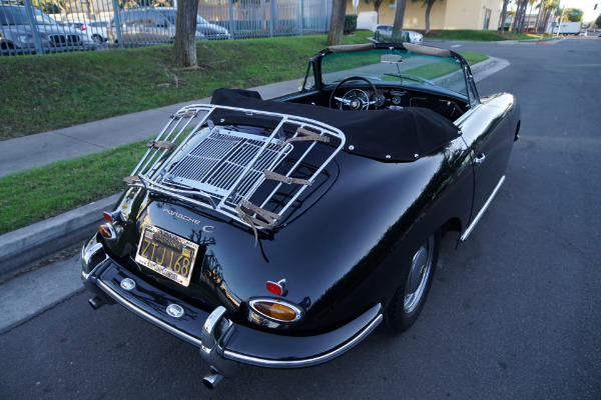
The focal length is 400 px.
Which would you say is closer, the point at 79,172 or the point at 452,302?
the point at 452,302

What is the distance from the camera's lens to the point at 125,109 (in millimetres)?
7164

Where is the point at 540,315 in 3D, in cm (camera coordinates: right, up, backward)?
(158, -76, -265)

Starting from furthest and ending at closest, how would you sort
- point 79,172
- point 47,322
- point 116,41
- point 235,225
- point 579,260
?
point 116,41, point 79,172, point 579,260, point 47,322, point 235,225

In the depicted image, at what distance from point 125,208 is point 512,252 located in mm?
3015

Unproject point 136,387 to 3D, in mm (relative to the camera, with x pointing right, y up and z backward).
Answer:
(-863, -990, -2123)

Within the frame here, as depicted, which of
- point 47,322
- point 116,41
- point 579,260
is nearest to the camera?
point 47,322

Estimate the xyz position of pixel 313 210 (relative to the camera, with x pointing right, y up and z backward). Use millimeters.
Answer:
(62, -52, -2002)

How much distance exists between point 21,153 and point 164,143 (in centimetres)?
383

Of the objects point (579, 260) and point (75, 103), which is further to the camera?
point (75, 103)

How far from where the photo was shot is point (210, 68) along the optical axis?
9883mm

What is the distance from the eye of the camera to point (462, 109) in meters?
3.67

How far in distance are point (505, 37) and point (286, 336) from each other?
1747 inches

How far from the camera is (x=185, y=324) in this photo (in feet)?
6.21

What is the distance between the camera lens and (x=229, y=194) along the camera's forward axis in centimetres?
194

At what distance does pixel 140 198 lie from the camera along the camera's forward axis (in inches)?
92.8

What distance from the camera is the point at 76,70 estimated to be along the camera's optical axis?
800 cm

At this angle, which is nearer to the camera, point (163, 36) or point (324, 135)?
point (324, 135)

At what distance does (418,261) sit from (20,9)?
9.82 m

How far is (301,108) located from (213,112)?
0.60 m

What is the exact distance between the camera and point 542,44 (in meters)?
32.0

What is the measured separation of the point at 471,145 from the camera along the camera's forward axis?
2.91 metres

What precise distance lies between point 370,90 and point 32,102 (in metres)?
5.90
